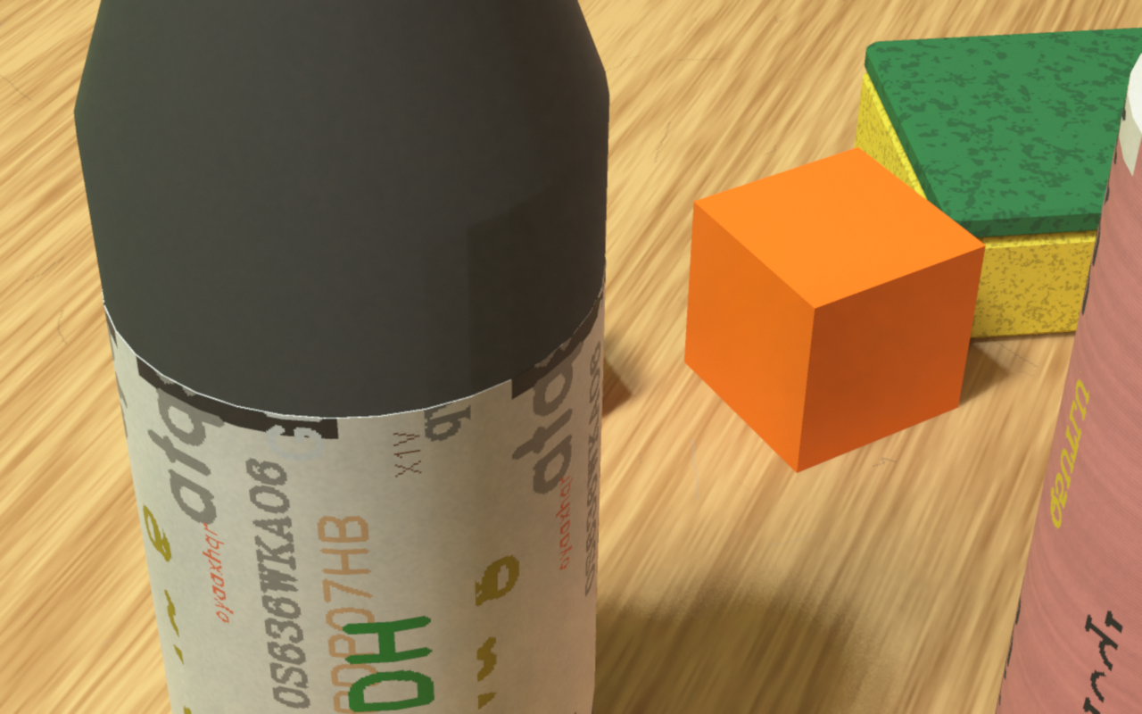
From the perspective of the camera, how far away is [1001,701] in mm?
313

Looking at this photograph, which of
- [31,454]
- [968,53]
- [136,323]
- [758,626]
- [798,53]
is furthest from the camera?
[798,53]

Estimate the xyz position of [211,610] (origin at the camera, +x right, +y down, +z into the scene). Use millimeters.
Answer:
(-44, 31, 242)

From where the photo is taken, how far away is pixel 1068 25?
0.52m

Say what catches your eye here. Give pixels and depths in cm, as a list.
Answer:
- block (830,305): 36.0 cm

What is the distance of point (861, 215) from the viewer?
382mm

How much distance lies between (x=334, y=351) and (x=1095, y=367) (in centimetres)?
10.6

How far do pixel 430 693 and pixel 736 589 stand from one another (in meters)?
0.12

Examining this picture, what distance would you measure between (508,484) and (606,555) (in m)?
0.14

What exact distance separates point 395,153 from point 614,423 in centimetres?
19.9

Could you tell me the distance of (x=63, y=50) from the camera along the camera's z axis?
0.51 meters

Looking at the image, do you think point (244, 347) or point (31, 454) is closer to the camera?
point (244, 347)

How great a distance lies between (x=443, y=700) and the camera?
0.810 ft

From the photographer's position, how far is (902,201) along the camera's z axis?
0.39 m

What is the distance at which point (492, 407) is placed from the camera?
222 millimetres

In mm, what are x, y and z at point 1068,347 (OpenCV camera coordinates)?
(103, -2, 415)

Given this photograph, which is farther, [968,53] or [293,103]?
[968,53]

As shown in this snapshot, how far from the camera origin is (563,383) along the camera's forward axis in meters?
0.23
